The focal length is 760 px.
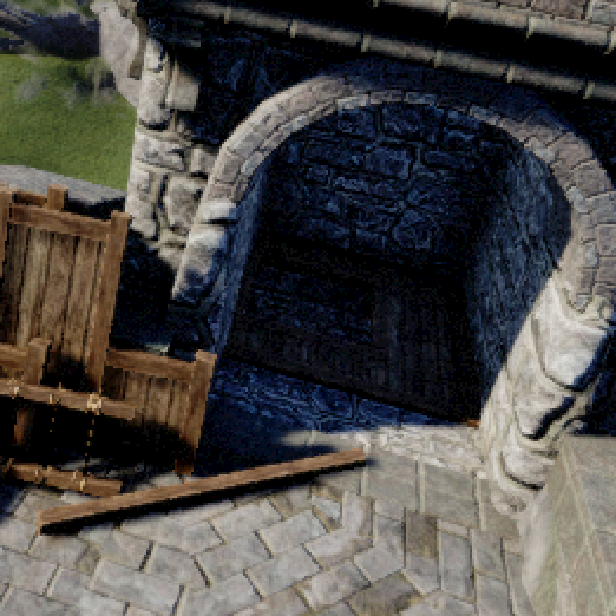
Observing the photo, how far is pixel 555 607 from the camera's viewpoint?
675 centimetres

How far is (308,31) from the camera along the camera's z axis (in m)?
5.37

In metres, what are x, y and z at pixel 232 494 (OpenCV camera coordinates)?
(-0.70, 1.55, 7.02)

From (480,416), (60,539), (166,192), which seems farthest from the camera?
(480,416)

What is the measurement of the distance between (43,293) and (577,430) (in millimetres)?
4711

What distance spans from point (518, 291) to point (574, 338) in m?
1.82

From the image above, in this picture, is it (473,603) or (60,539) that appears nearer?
(60,539)

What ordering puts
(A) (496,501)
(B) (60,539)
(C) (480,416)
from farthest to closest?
(C) (480,416) → (A) (496,501) → (B) (60,539)

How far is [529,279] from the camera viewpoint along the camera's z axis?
7804 millimetres

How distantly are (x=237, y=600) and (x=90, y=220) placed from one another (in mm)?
3125

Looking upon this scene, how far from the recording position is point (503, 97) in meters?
5.66

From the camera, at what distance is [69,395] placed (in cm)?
643

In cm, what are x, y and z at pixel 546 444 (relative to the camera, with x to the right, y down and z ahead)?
(200, 108, 721)

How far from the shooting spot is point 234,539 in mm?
6690

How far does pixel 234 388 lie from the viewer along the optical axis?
8.28 meters

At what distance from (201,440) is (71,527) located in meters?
1.51

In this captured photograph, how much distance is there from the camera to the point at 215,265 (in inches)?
263

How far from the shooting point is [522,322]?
7776 mm

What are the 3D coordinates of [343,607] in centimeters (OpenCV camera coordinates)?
(21, 220, 646)

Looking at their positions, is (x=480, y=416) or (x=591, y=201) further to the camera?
(x=480, y=416)

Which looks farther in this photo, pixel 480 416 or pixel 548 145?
pixel 480 416

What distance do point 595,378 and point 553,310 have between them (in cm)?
62

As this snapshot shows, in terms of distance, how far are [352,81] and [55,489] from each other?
421 centimetres
